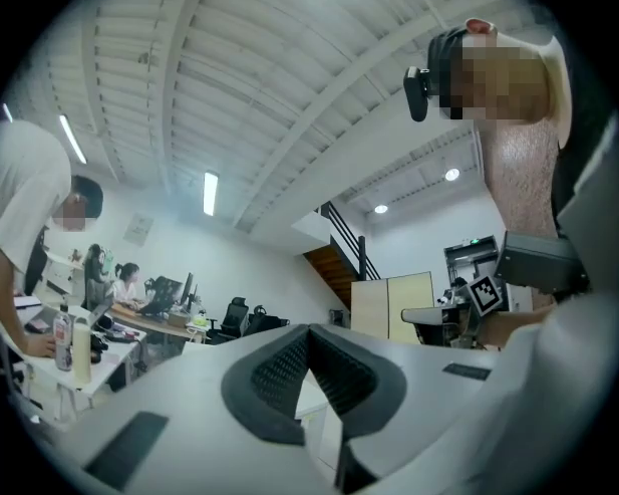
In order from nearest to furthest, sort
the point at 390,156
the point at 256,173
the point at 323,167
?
the point at 390,156
the point at 323,167
the point at 256,173

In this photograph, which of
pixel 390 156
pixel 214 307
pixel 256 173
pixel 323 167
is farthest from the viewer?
pixel 214 307

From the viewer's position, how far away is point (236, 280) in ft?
12.320

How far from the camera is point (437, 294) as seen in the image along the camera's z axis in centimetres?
486.2

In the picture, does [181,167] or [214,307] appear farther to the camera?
[214,307]

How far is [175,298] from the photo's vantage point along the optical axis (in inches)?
53.65

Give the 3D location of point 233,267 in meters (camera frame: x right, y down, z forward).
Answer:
(-2.028, 0.535, 3.799)

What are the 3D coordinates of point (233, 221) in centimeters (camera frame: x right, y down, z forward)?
(-210.2, -72.2, 392.9)

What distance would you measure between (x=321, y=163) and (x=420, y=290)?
123.62 inches

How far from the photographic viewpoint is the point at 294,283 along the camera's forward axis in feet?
16.218

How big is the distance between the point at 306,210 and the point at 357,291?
8.798 ft

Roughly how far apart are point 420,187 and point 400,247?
2908 mm

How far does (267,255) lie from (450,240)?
7.095 metres

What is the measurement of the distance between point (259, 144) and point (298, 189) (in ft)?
2.980

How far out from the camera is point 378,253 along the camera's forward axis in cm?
731.1

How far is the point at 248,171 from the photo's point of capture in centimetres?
244.4

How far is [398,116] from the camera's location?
1.046 m

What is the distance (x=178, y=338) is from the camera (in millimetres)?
1380

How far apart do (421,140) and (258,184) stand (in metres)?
2.393

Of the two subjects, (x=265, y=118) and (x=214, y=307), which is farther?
(x=214, y=307)

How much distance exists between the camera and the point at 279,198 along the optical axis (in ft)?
9.678

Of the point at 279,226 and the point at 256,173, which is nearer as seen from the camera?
the point at 256,173

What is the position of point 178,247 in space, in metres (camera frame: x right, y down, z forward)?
(-3.101, -0.003, 2.956)
